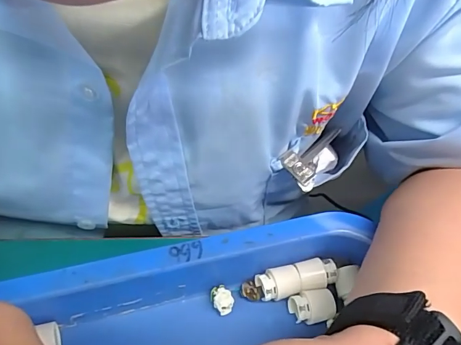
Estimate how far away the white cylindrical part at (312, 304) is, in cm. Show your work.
Edges: (287, 306), (336, 306)
Physical span ≈ 3.3 cm
Span in the image = 336 - 287 = 49 px
Focal length ≈ 400 px
Distance = focal length × physical span / span in the image = 400 × 3.3 / 49 = 26.9 cm
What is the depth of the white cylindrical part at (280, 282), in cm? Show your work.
Edges: (256, 286), (297, 270)
Physical span ≈ 3.1 cm
Span in the image = √((297 - 256)² + (286 - 270)²) = 44 px
Distance = focal length × physical span / span in the image = 400 × 3.1 / 44 = 28.2 cm
